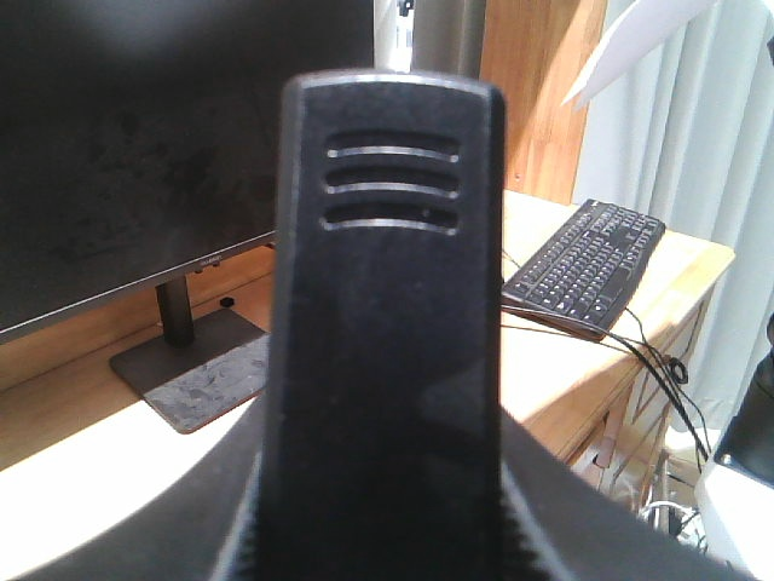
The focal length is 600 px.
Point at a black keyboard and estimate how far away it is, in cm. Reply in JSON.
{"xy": [587, 259], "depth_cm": 93.0}
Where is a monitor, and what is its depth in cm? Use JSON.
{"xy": [146, 159], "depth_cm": 56.6}
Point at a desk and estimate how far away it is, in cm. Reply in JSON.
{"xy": [569, 387], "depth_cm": 69.8}
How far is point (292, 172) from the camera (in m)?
0.082
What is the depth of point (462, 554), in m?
0.063
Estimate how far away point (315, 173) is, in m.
0.082
